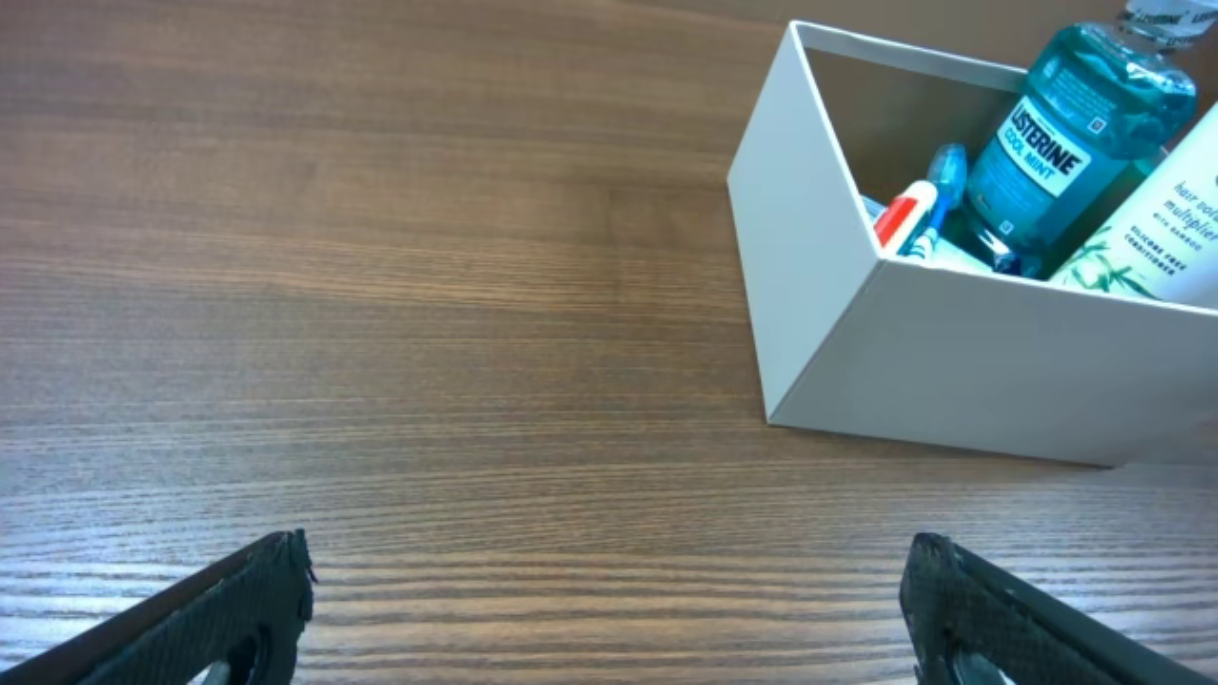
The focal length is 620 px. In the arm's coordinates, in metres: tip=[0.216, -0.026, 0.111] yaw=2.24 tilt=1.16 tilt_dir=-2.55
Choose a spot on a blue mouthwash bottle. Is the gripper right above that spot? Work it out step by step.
Blue mouthwash bottle: pixel (1076, 136)
Going straight down, the gripper lands: below the picture
Offset right in the picture ≈ 0.231 m
Offset up in the picture ≈ 0.233 m
Picture right, in the arm's axes = (cos(yaw), sin(yaw)) = (cos(2.24), sin(2.24)) = (-0.620, 0.784)
Picture up, in the arm's axes = (-sin(yaw), cos(yaw)) = (-0.784, -0.620)
Move = offset right × picture right + offset up × picture up = 0.231 × (-0.620, 0.784) + 0.233 × (-0.784, -0.620) = (-0.326, 0.037) m
New position = tip + move = (0.216, -0.026) + (-0.326, 0.037) = (-0.110, 0.011) m
Length of the move = √((-0.326)² + 0.037²) = 0.328 m
Lined up (within 0.02 m)? 0.328 ≥ 0.02, so no
